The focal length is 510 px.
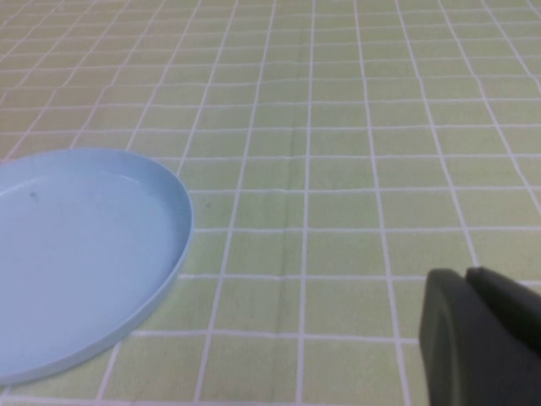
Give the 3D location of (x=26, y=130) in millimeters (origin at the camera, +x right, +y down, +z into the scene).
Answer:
(-209, -72, 448)

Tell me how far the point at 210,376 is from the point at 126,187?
0.561 feet

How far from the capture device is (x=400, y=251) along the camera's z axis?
313mm

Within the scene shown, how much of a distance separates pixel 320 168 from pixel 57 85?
293 millimetres

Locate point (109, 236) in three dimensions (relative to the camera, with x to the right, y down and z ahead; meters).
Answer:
(-0.104, 0.015, 0.337)

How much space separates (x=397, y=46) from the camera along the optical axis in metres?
0.527

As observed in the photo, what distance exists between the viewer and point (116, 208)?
0.358 meters

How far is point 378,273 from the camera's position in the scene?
30.0cm

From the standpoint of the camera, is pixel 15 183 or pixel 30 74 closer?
pixel 15 183

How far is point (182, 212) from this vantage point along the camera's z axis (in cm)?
33.6

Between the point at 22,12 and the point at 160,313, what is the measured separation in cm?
56.0

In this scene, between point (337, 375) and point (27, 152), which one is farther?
point (27, 152)

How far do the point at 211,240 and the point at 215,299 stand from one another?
0.162ft

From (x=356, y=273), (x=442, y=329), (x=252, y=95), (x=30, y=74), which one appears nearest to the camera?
(x=442, y=329)

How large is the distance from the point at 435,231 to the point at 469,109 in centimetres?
15.5

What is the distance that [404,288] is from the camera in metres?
0.291

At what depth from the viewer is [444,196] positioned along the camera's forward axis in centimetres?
34.8

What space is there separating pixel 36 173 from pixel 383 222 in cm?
25.2

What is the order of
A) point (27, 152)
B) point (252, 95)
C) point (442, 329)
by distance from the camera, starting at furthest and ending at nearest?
point (252, 95), point (27, 152), point (442, 329)

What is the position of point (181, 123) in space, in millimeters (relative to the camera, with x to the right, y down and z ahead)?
(-75, -77, 441)

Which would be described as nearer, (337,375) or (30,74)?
(337,375)

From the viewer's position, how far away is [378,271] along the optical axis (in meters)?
0.301

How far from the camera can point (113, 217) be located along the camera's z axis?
1.152ft
